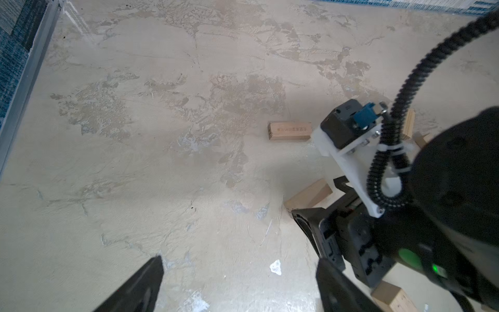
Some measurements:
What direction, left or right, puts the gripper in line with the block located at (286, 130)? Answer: right
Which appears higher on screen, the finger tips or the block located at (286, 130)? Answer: the block located at (286, 130)
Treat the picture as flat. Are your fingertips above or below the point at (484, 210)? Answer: below
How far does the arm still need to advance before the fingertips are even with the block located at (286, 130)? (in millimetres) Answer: 217
